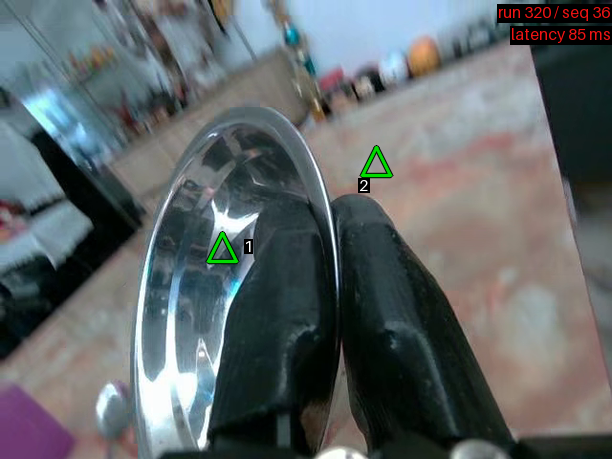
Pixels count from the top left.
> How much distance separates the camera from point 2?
57.7 centimeters.
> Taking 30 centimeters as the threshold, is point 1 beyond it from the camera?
No.
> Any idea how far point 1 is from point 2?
43.4 centimeters.
